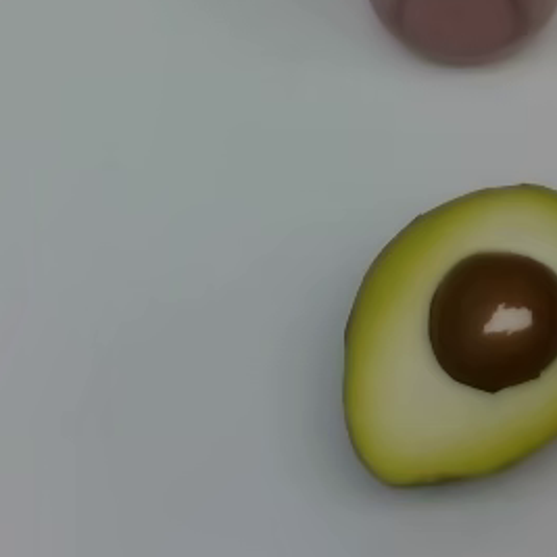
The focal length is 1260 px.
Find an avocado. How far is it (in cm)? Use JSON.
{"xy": [487, 332], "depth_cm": 28.9}
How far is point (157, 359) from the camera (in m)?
0.342
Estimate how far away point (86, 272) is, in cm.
36.0
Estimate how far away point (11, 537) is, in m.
0.319
